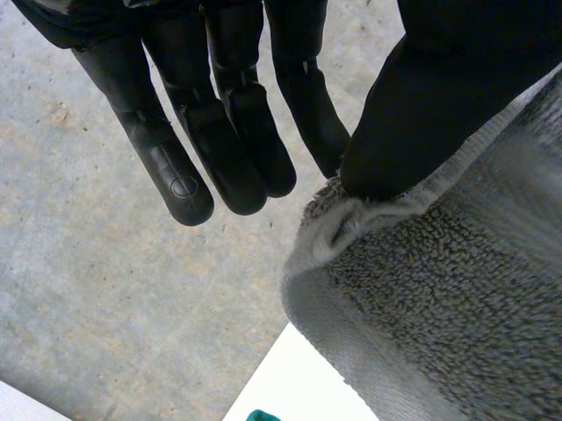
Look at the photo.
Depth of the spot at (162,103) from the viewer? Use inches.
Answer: 18.3 in
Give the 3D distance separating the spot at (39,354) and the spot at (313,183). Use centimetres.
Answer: 43.1 cm
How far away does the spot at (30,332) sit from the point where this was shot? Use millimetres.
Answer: 447 mm
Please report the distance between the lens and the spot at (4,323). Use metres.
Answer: 0.443 m
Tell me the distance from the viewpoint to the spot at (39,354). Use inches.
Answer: 17.7 in
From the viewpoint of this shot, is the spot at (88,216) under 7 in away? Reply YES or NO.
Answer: NO
